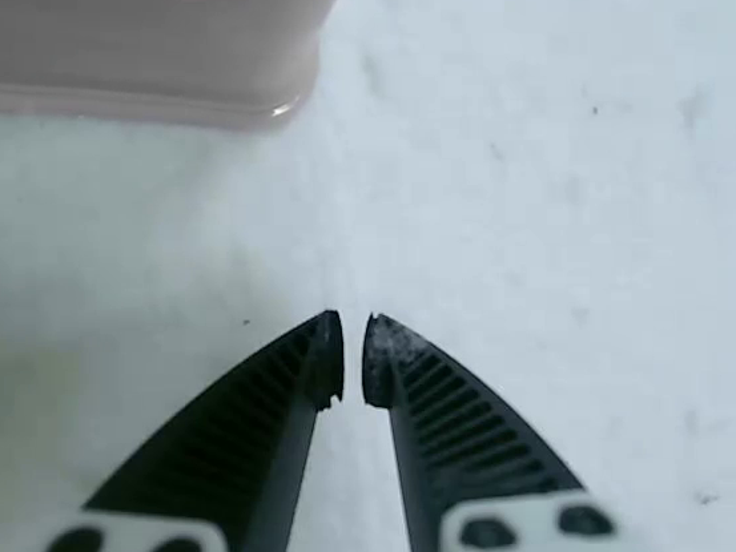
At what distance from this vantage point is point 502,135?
0.182 meters

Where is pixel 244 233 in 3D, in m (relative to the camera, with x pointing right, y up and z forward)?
(-0.032, 0.011, 0.157)

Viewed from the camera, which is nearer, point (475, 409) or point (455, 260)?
point (475, 409)

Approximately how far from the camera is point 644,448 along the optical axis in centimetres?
17.9

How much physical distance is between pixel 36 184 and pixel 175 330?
0.048 m

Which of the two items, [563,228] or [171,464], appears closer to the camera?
[171,464]

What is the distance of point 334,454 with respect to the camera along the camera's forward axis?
0.517ft

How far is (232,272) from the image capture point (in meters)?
0.155

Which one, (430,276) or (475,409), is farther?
(430,276)

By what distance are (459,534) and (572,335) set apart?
0.379ft

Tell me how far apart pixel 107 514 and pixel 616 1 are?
0.210 m

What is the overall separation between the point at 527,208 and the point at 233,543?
133mm

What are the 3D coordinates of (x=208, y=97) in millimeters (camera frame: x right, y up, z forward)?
(-41, 46, 154)

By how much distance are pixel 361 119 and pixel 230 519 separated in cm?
12.0

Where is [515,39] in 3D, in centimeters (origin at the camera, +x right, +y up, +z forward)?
(4.7, 7.5, 18.9)

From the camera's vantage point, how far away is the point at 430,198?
173 millimetres

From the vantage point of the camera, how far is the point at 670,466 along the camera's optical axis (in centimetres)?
18.0

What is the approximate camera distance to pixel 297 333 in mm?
127

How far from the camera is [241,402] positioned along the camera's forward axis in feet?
0.347

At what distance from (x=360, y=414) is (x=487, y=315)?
46mm

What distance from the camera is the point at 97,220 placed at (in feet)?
0.488
